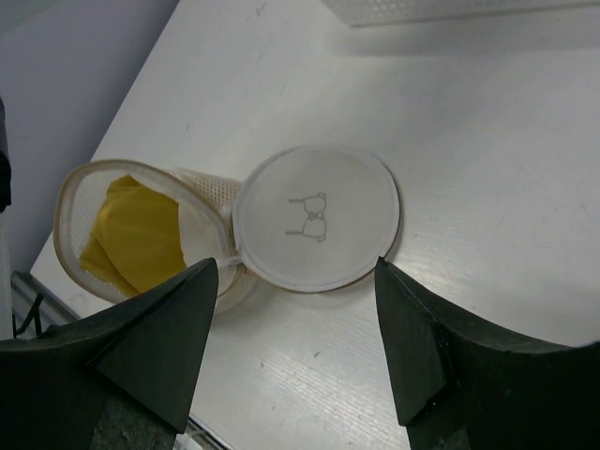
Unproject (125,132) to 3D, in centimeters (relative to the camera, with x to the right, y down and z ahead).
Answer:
(-31.3, -15.6, 63.0)

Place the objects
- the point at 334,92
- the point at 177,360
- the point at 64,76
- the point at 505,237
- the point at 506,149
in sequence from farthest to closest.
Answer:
1. the point at 64,76
2. the point at 334,92
3. the point at 506,149
4. the point at 505,237
5. the point at 177,360

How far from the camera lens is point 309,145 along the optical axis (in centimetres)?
41.0

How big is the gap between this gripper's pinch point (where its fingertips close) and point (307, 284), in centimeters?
17.8

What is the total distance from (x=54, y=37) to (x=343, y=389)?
2.305 ft

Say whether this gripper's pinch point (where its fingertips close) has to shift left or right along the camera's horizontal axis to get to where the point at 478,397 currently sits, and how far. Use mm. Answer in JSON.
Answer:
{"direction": "right", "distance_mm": 33}

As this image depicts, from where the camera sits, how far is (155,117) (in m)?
0.60

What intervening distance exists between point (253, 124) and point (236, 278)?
0.23 m

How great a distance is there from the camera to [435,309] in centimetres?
9.3

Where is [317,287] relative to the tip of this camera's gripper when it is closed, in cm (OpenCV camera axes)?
(1.4, 3.7, 17.1)

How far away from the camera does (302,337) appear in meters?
0.34

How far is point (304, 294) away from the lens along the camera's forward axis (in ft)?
1.16

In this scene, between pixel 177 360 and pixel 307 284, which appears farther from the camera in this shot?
pixel 307 284

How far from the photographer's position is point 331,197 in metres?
0.37

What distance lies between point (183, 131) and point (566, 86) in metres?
0.47

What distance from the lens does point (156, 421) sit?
0.09 meters

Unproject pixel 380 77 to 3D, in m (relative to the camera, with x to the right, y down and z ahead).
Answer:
(0.080, -0.160, 0.404)

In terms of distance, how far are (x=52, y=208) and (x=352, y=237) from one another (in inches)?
23.40

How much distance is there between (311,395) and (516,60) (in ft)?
1.16

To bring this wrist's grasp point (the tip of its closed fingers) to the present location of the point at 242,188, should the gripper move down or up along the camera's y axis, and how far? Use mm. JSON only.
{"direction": "up", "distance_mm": 53}

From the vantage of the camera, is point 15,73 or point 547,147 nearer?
point 547,147

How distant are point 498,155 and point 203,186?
0.913ft

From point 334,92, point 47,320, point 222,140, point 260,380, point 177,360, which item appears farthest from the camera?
point 47,320

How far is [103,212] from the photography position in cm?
36.5

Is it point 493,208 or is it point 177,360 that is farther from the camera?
point 493,208

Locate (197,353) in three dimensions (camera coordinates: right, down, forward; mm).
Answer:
(-37, 44, 124)

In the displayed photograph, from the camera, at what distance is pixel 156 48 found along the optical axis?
2.261 feet
